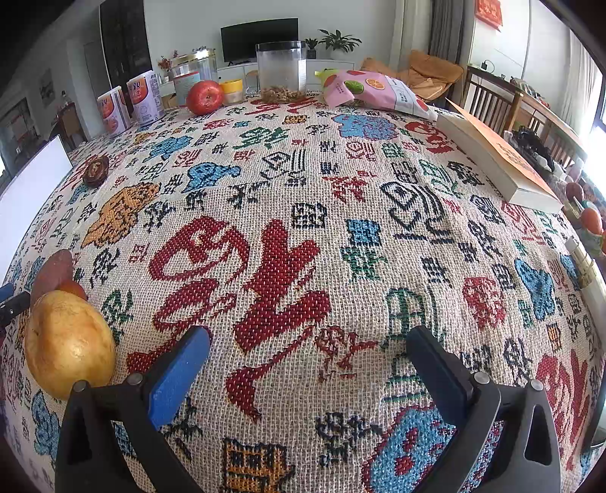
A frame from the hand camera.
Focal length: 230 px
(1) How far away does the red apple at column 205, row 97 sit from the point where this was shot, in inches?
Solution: 11.3
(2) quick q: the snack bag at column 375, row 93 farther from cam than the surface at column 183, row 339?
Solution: yes
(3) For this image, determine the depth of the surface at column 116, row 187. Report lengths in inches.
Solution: 8.0
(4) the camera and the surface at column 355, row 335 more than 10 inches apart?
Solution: no
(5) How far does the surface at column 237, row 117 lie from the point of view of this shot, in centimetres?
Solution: 29.1
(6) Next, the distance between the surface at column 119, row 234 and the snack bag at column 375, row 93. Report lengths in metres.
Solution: 0.376
